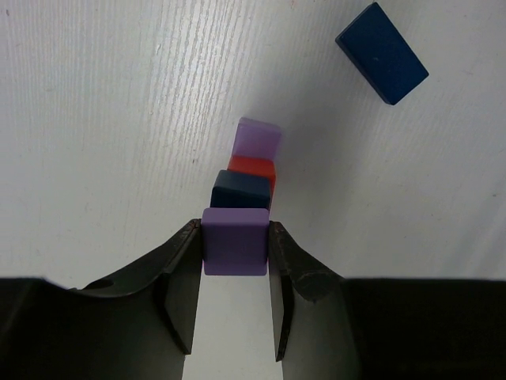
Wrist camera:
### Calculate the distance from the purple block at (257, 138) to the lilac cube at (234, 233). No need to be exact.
Best guess: 9 cm.

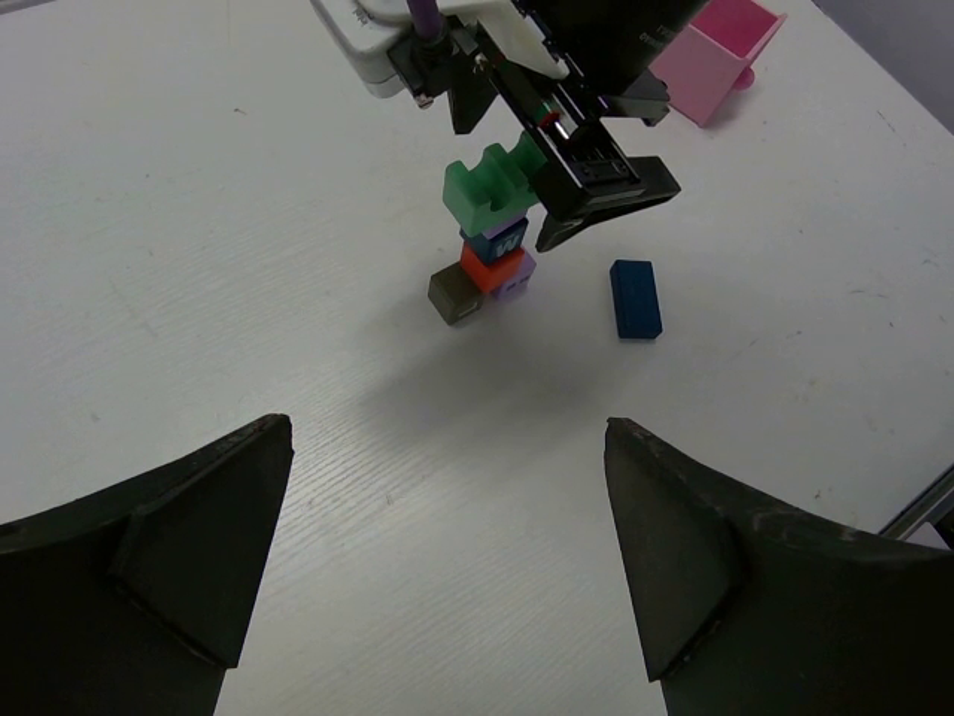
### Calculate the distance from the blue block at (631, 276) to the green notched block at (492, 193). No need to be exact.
Best guess: 17 cm.

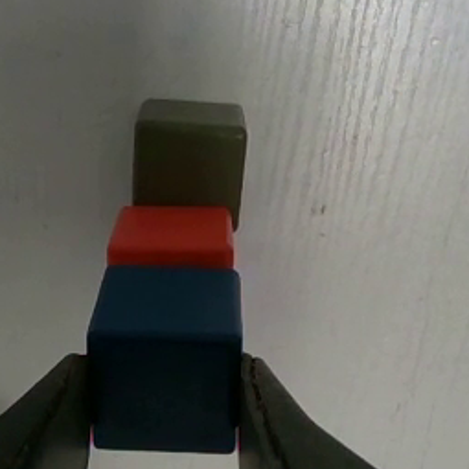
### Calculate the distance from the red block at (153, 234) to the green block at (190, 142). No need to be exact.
Best guess: 3 cm.

